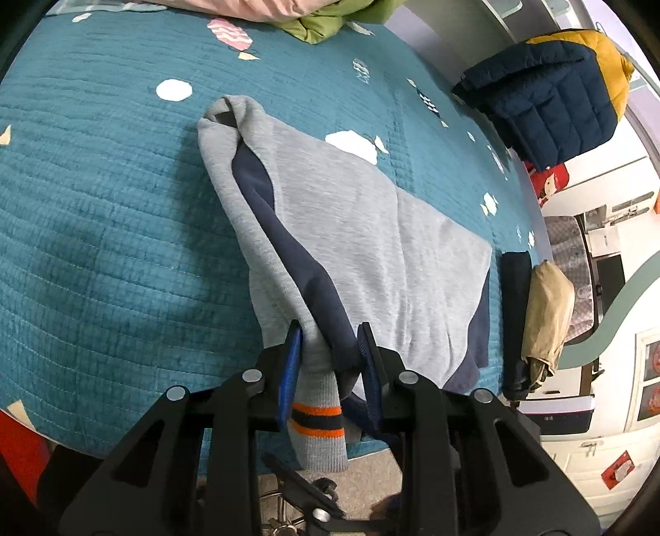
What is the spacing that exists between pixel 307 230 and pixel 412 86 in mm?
578

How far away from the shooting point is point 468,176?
20.57 inches

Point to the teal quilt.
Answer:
(103, 215)

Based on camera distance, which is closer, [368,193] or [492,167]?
[368,193]

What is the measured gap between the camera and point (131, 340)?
12.6 centimetres

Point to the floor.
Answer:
[371, 473]

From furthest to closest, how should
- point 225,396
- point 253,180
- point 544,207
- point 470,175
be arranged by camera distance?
point 544,207 > point 470,175 > point 253,180 > point 225,396

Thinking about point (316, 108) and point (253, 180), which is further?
point (316, 108)

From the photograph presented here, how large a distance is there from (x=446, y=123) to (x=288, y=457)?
29.42 inches

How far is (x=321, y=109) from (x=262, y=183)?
188mm

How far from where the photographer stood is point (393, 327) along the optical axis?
212 millimetres

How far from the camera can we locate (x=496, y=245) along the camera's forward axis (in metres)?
0.516

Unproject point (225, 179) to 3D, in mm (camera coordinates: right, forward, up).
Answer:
(-66, 143, 54)

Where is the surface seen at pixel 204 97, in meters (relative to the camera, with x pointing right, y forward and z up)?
(-0.130, 0.195, 0.174)

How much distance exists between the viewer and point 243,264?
0.186 metres

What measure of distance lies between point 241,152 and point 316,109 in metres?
0.167

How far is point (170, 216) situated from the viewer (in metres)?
0.162

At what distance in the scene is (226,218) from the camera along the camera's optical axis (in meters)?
0.187

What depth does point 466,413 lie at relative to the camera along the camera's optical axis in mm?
61
